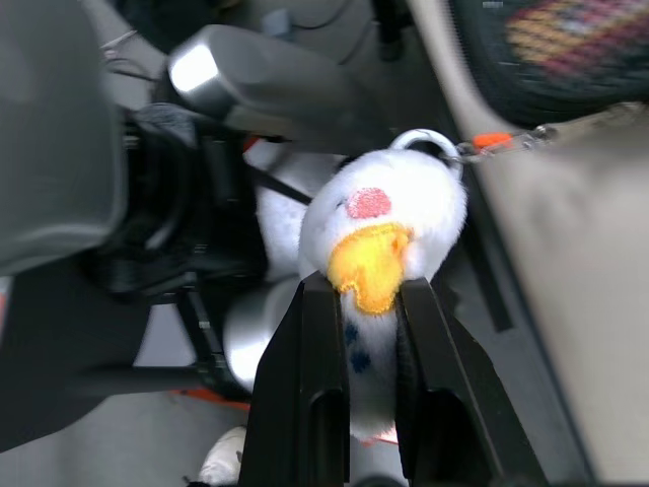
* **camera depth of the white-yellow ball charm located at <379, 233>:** 0.079 m
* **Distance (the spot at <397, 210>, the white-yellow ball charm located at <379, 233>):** 0.008 m
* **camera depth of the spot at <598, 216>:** 0.156 m
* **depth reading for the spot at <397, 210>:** 0.084 m
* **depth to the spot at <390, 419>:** 0.075 m
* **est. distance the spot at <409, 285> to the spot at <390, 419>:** 0.026 m
